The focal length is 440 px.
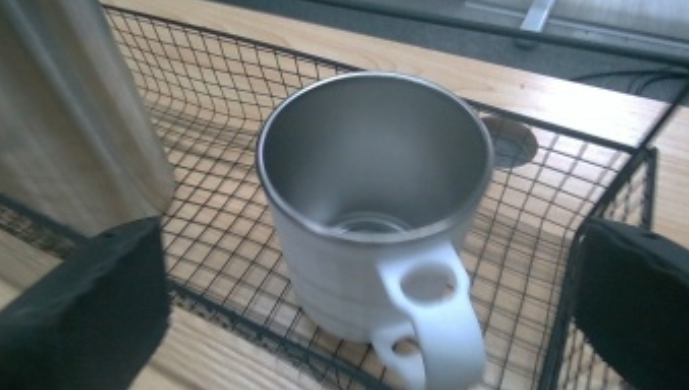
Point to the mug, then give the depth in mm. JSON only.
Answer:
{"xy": [348, 261], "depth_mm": 146}

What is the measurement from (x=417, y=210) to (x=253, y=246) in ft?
0.322

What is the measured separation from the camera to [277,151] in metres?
0.182

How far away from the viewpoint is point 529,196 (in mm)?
252

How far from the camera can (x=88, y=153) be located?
0.213 m

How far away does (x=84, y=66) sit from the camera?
0.195 m

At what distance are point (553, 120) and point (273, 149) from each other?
229 mm

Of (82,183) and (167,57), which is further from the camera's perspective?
(167,57)

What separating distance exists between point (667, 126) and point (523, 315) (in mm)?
193

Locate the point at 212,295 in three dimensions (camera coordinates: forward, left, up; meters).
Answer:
(0.239, 0.073, -0.055)

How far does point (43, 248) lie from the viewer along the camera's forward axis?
261 millimetres

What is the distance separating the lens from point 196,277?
9.70 inches

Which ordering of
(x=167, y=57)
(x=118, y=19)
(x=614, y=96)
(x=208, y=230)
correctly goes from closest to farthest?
1. (x=208, y=230)
2. (x=614, y=96)
3. (x=167, y=57)
4. (x=118, y=19)

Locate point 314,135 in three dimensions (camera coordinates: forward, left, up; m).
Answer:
(0.204, 0.014, 0.027)

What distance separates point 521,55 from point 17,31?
152.7cm

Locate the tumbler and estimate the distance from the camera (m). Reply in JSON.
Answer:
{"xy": [33, 88], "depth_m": 0.182}

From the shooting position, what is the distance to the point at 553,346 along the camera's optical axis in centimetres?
21.4

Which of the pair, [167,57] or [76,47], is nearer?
[76,47]

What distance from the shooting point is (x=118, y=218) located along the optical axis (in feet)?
0.807
